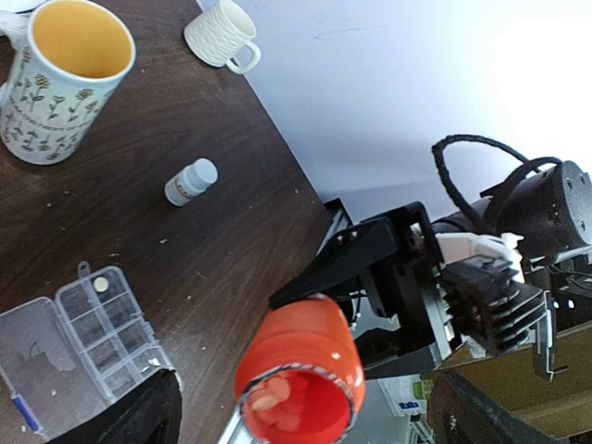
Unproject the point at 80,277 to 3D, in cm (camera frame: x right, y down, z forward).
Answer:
(-18.6, 3.9, 21.3)

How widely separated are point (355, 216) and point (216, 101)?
392mm

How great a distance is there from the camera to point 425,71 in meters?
0.506

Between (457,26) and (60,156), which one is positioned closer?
(60,156)

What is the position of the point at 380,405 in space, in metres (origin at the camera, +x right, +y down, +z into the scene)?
(0.156, 0.355, 0.555)

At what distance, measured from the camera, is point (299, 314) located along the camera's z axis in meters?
0.139

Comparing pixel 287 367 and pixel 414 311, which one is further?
pixel 414 311

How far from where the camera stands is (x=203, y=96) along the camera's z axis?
0.428 metres

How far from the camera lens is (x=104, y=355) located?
20.7 cm

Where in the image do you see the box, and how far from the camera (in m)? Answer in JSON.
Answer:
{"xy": [88, 323], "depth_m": 0.204}

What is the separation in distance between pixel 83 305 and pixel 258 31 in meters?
0.603

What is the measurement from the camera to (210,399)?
0.914ft

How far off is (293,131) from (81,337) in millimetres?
558

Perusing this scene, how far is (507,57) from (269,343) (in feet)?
2.074

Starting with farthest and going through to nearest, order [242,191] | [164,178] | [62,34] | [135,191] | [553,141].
[553,141]
[242,191]
[164,178]
[135,191]
[62,34]

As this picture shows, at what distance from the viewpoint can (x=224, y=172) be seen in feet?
1.365

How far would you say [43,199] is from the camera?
0.661ft

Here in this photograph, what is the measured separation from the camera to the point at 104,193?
0.256 m
